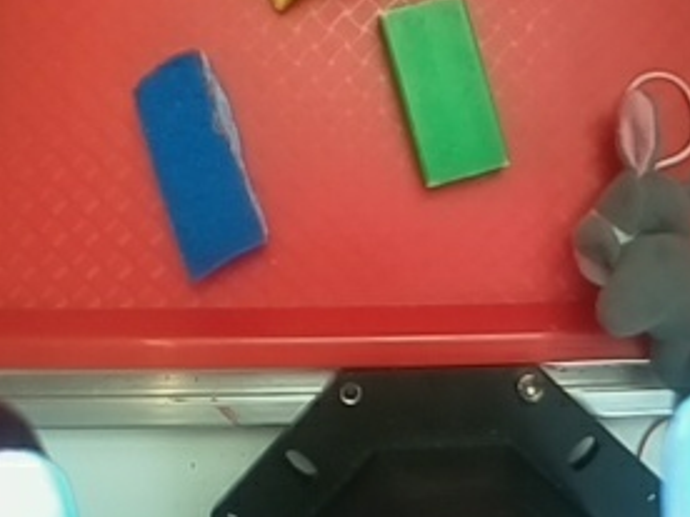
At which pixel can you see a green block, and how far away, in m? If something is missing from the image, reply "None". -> (446, 91), 0.273 m
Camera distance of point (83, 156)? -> around 0.291 m
